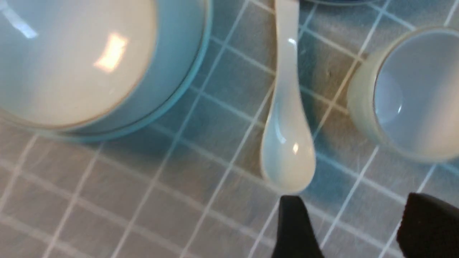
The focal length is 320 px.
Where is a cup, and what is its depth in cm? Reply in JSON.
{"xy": [408, 96], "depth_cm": 25.1}
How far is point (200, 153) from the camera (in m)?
0.257
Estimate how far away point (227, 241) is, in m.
0.263
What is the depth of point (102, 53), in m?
0.236
